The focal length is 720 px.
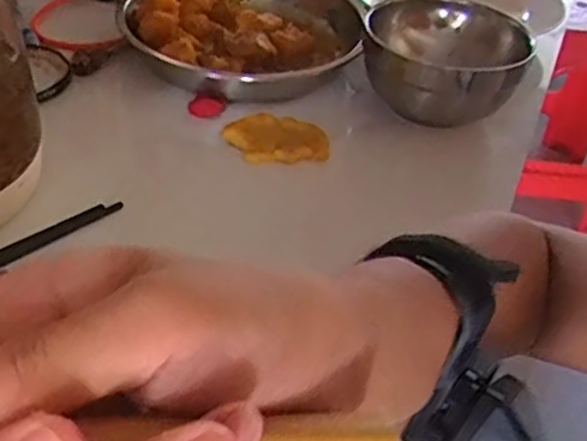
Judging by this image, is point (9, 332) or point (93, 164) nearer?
point (9, 332)

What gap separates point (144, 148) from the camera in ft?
1.757

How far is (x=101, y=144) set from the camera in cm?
54.7

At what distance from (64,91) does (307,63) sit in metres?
0.222

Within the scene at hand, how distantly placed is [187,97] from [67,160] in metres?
0.106

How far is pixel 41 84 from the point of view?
0.569m

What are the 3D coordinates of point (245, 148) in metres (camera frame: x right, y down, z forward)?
(-0.035, -0.052, 0.514)

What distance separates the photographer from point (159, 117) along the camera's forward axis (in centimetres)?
53.5

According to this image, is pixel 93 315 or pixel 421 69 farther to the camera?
pixel 421 69

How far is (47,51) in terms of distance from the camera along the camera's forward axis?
591 mm

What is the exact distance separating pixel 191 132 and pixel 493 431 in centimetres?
35.2

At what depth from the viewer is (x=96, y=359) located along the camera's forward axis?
0.477ft

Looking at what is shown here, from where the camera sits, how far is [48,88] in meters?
0.566

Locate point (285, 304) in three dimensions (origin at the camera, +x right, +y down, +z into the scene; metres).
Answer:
(-0.002, 0.020, 0.167)

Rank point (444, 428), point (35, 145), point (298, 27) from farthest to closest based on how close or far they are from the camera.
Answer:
point (298, 27)
point (35, 145)
point (444, 428)

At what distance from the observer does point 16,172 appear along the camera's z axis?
424mm

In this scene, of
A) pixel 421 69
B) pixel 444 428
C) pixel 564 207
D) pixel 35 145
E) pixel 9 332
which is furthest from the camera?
pixel 564 207

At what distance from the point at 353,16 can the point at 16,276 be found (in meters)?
0.520

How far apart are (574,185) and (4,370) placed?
160.2cm

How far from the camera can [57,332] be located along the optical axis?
14.7cm

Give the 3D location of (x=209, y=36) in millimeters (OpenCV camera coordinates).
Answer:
(-74, -162, 637)

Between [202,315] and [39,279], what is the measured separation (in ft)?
0.144

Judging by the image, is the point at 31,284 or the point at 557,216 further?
the point at 557,216
